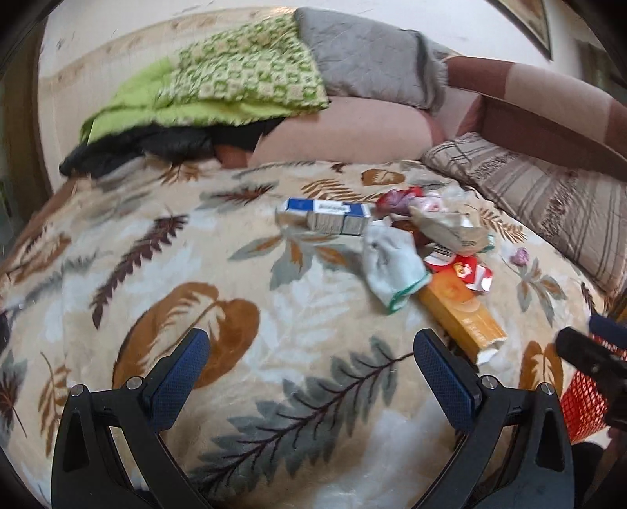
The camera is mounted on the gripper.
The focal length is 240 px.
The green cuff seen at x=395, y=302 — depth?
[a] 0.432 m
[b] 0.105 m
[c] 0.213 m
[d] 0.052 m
c
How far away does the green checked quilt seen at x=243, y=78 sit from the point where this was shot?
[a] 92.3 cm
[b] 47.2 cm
b
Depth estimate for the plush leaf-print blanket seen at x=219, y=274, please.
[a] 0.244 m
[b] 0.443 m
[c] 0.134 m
a
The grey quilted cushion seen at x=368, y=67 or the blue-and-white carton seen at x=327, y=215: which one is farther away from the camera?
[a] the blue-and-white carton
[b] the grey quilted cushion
b
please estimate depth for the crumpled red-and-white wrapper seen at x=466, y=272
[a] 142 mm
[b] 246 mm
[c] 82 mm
b
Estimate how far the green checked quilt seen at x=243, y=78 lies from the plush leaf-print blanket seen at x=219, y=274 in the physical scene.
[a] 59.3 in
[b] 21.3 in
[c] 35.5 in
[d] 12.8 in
b
